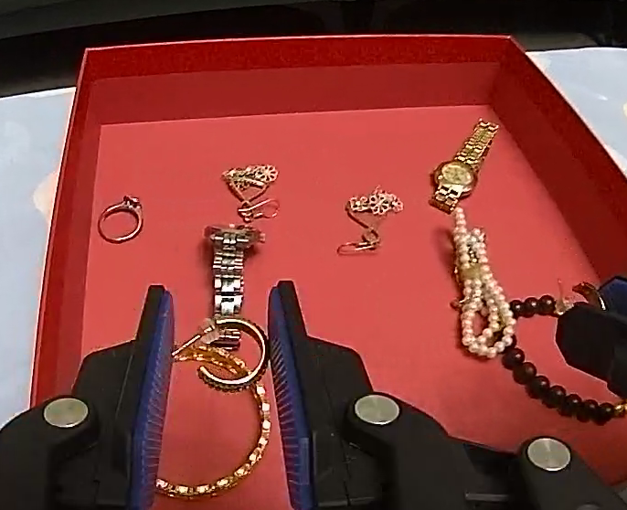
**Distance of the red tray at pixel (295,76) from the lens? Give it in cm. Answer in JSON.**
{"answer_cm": 28.4}

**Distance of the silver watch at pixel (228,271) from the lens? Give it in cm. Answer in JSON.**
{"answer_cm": 22.4}

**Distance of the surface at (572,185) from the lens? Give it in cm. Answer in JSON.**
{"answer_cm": 26.2}

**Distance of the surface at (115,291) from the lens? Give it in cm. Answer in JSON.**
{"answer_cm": 22.1}

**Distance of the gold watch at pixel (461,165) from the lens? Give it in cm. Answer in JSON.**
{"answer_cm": 28.2}

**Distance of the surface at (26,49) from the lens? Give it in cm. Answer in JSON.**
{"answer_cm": 98.9}

